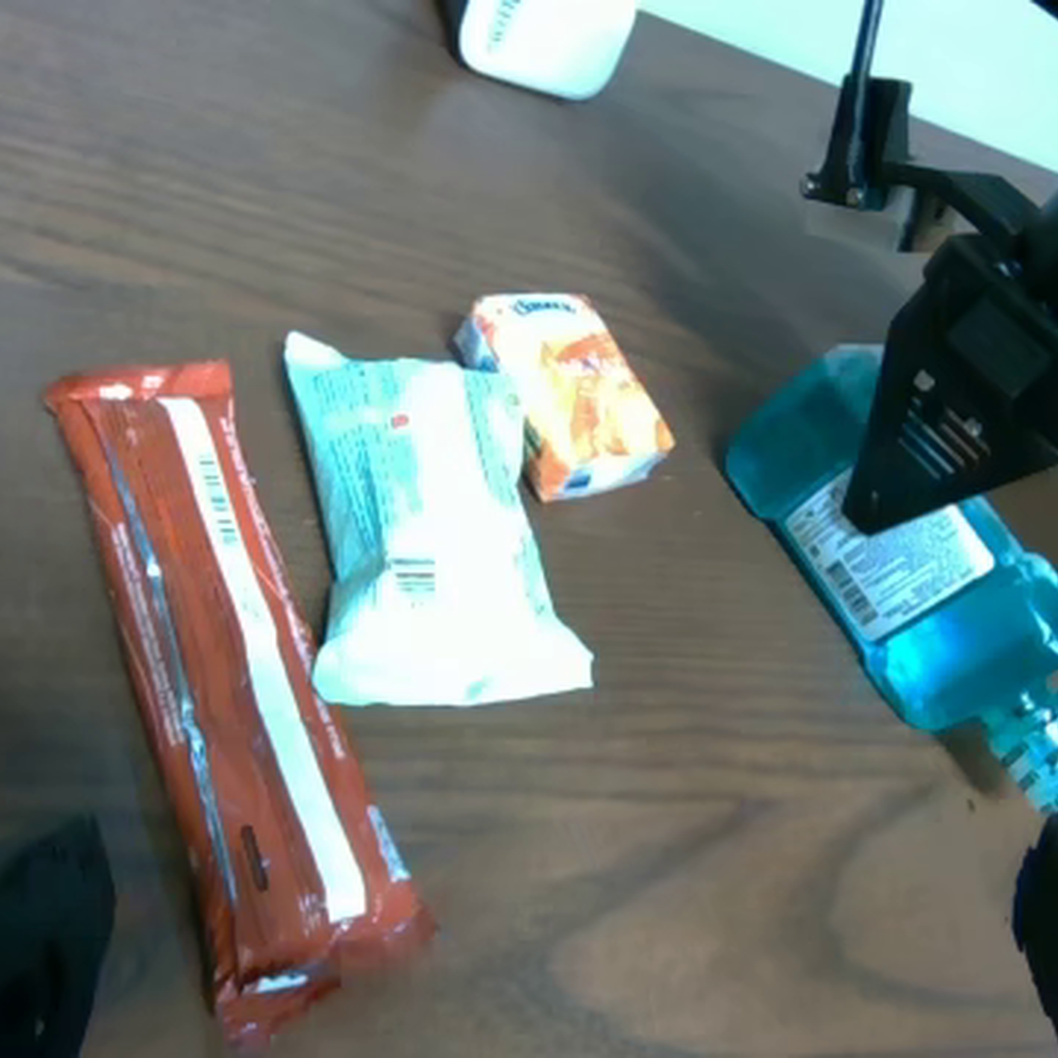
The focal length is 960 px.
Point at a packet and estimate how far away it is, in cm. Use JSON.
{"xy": [445, 636], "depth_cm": 24.9}
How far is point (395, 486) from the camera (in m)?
0.262
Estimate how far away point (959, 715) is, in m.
0.347
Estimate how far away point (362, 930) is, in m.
0.214
